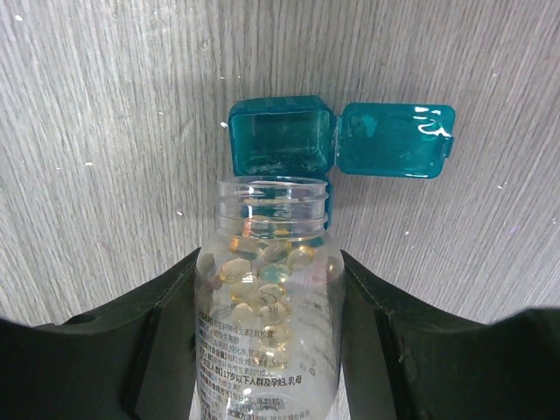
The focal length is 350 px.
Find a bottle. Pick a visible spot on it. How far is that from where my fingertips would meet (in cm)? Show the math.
Where the fingertips would meet: pixel (270, 255), depth ≈ 14.9 cm
Bottle: pixel (269, 286), depth ≈ 9.5 cm
Forward = object depth - fingertip depth = 9.5 - 14.9 = -5.4 cm
Right of the fingertips ≈ 0.0 cm
Down from the fingertips ≈ 0.2 cm
Distance = √(forward² + right² + down²) = √((-5.4)² + 0.0² + 0.2²) = 5.4 cm
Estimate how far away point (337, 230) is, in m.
0.182
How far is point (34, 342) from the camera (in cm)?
4.4
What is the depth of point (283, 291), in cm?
9.5
